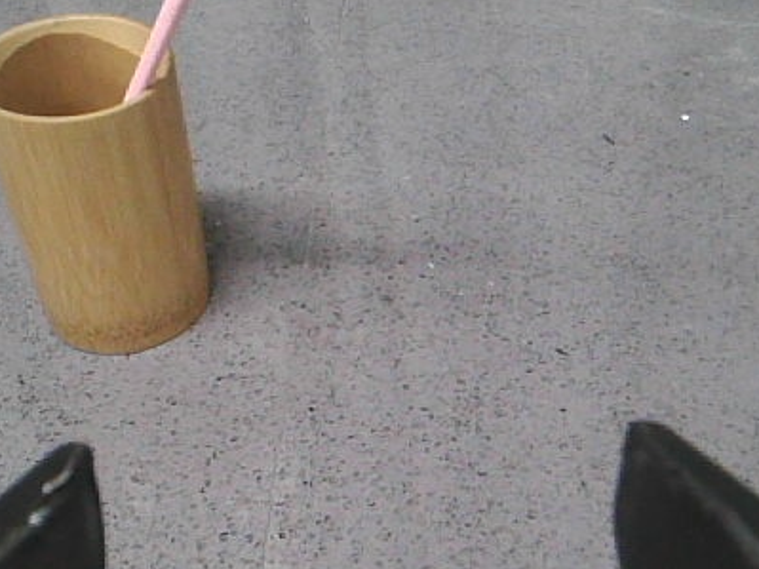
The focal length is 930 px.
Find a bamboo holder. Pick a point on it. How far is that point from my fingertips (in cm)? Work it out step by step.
Where the fingertips would meet: pixel (375, 503), depth ≈ 11.7 cm
Bamboo holder: pixel (94, 168), depth ≈ 35.1 cm
Forward = object depth − fingertip depth = 35.1 − 11.7 = 23.4 cm
Right of the fingertips ≈ -9.9 cm
Down from the fingertips ≈ -6.1 cm
Straight-line distance = √(forward² + right² + down²) = √(23.4² + (-9.9)² + (-6.1)²) = 26.1 cm
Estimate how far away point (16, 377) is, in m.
0.415
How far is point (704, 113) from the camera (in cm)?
56.4
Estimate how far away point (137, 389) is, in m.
0.410
